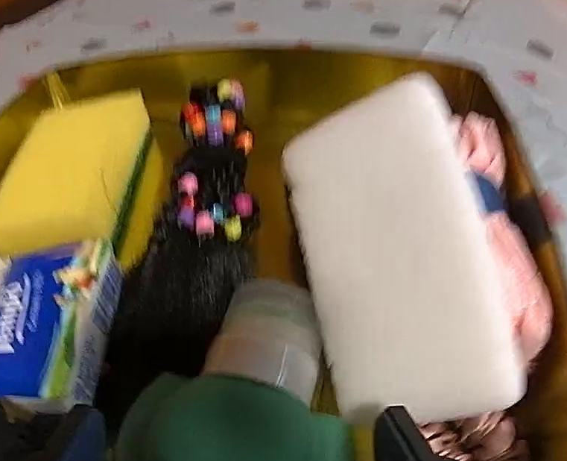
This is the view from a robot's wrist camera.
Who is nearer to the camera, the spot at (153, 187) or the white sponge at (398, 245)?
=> The white sponge at (398, 245), it seems.
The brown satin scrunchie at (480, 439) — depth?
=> I'd estimate 13 cm.
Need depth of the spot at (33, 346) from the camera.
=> The spot at (33, 346) sits about 14 cm away.
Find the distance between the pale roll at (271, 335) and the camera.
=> 14 cm from the camera.
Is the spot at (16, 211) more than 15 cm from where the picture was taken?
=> Yep
